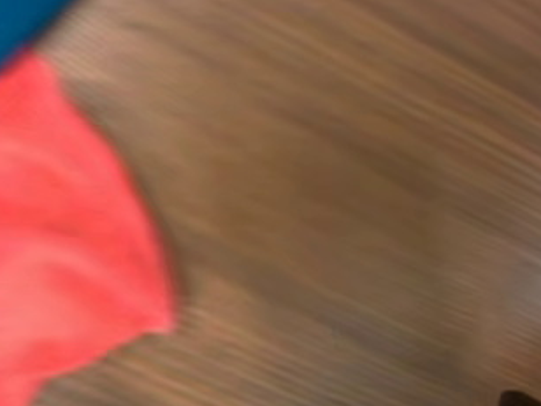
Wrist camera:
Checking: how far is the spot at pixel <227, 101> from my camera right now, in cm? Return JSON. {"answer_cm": 17.0}
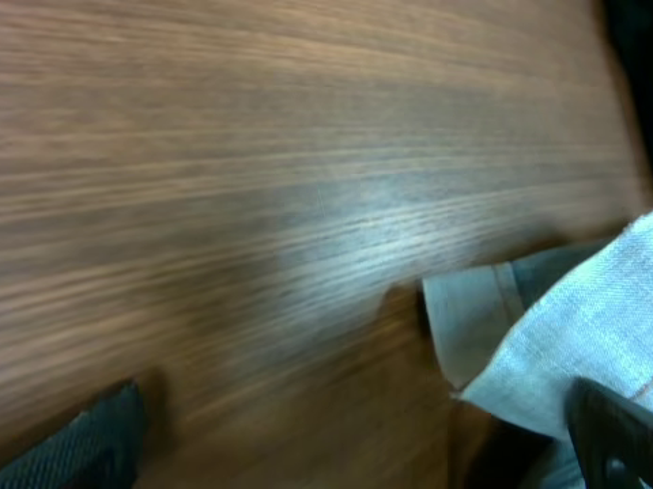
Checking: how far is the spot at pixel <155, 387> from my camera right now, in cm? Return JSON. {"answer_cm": 11.5}
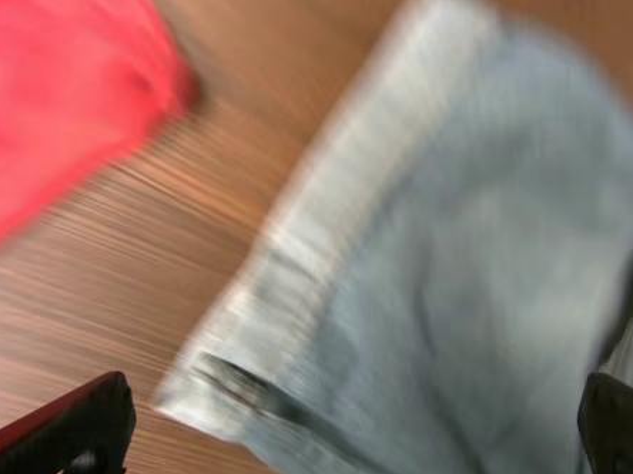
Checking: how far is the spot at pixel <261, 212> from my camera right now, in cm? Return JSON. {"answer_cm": 21.1}
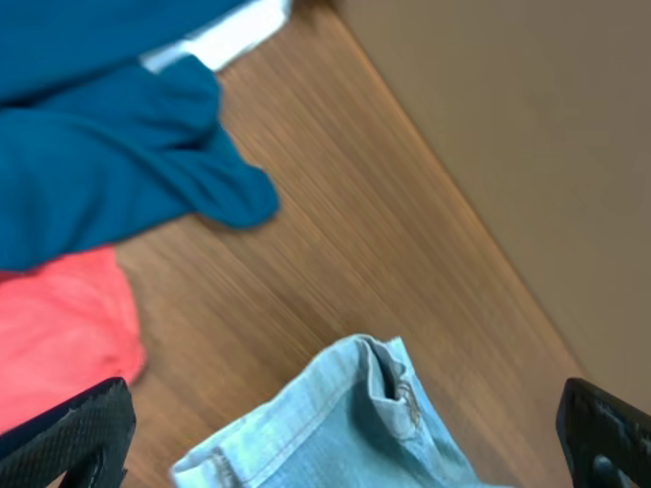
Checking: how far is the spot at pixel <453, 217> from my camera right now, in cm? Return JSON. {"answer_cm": 45.4}
